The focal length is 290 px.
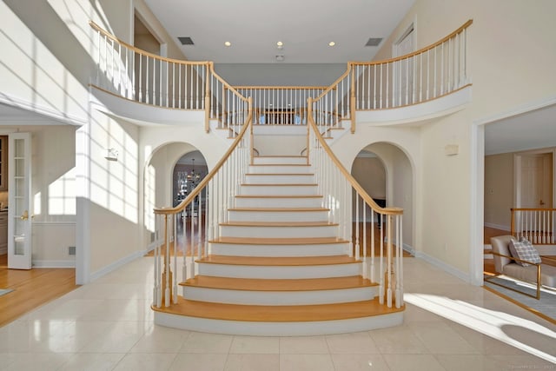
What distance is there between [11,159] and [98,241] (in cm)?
226

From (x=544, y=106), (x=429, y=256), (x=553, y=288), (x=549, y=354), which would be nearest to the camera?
(x=549, y=354)

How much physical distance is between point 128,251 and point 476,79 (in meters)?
6.41

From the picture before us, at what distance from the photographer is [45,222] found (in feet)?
16.4

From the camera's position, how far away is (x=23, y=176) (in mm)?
4941

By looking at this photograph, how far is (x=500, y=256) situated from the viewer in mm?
4824

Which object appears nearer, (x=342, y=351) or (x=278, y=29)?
(x=342, y=351)

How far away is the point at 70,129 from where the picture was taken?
4.96 metres

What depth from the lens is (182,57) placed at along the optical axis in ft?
28.5

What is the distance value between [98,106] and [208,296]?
3.39 meters

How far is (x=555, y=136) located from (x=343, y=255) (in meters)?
6.06

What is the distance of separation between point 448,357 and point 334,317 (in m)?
0.98

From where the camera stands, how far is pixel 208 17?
675cm

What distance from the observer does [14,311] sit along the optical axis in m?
3.30

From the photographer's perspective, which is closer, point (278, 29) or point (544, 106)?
point (544, 106)

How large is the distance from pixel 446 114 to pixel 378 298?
132 inches

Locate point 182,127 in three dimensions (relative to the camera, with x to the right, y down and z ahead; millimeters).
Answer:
(-1915, -1172, 5773)

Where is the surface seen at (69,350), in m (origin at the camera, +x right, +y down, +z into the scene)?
(-1.84, 1.45, 2.52)

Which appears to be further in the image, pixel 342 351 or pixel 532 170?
pixel 532 170

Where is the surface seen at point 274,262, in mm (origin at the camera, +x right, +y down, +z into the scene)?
(-45, 884, 3277)

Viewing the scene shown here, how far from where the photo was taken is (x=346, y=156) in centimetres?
569

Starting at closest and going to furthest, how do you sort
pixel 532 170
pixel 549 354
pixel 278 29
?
pixel 549 354 → pixel 278 29 → pixel 532 170

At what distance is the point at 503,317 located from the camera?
10.3 feet
